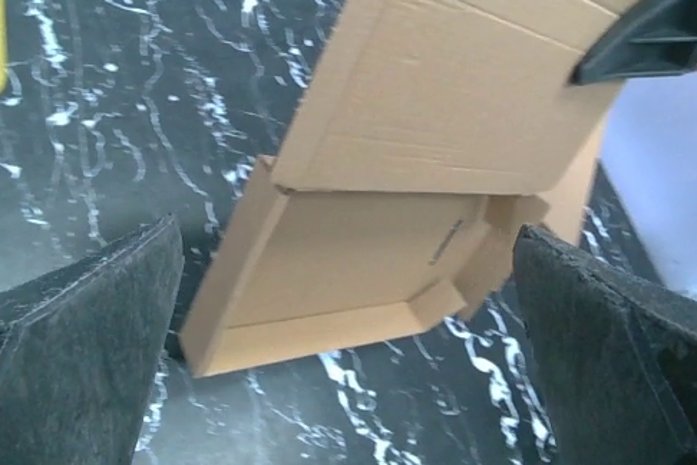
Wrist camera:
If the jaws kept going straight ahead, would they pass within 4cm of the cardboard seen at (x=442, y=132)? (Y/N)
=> N
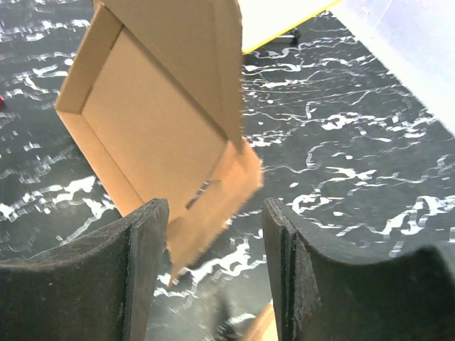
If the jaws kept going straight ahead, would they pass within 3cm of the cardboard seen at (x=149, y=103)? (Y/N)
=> N
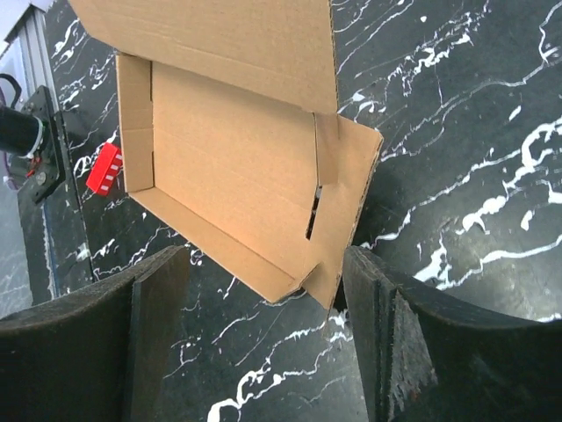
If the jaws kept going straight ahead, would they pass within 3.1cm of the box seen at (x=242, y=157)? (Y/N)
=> N
